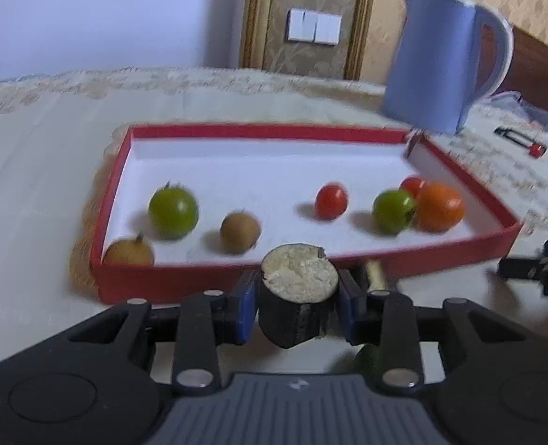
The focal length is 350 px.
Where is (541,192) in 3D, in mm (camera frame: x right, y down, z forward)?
(370, -34, 383)

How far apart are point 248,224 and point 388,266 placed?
0.301 feet

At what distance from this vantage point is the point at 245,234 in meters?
0.22

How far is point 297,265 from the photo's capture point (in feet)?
0.46

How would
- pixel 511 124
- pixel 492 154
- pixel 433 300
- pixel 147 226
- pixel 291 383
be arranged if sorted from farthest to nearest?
pixel 511 124 → pixel 492 154 → pixel 147 226 → pixel 433 300 → pixel 291 383

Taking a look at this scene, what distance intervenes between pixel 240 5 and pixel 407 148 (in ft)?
2.31

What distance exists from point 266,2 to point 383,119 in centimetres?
53.1

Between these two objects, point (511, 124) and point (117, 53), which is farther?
point (117, 53)

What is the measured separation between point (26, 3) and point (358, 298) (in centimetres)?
103.3

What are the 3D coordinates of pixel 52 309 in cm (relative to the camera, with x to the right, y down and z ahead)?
(-12.9, 5.3, 17.0)

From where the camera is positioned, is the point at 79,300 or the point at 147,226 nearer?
the point at 79,300

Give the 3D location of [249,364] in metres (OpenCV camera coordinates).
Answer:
(-0.013, 0.071, 0.165)

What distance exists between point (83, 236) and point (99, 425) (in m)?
0.21

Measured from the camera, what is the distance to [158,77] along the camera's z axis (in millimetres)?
577

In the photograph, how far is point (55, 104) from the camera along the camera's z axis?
1.423 ft

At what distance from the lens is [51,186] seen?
270 millimetres

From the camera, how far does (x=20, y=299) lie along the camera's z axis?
0.556 ft

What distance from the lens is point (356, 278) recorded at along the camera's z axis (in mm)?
191

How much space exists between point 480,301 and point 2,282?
12.72 inches

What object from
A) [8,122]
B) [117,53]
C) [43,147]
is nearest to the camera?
[43,147]

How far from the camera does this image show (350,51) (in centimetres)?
98.8

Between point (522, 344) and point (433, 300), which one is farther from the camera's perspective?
point (433, 300)

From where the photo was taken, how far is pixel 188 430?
0.05 m
